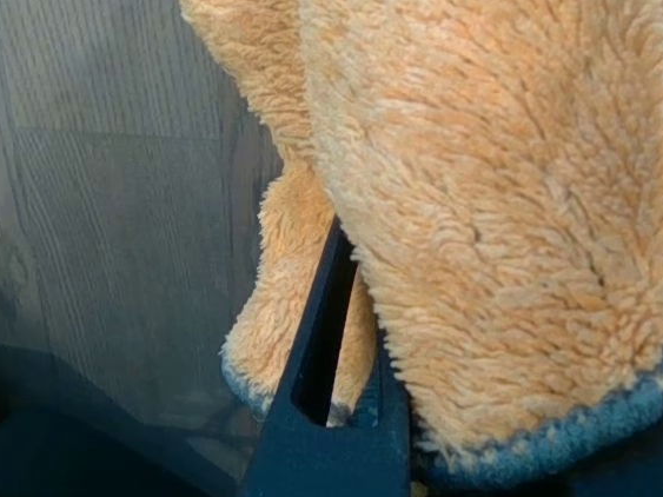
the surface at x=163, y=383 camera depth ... 20.2 inches
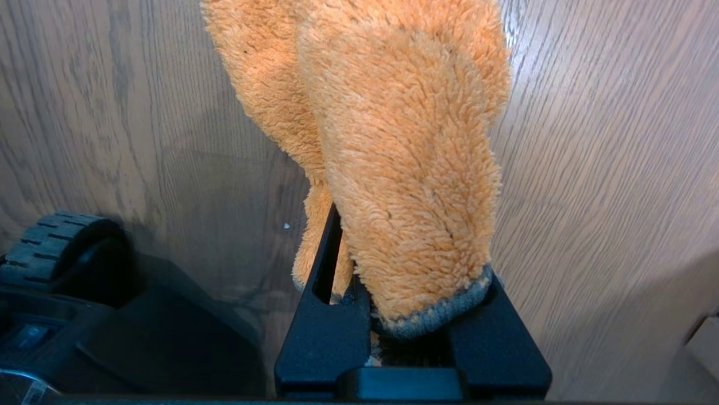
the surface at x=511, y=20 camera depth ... 13.9 inches
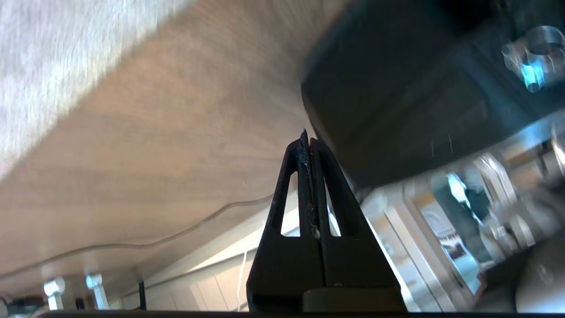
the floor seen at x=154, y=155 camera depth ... 18.7 inches
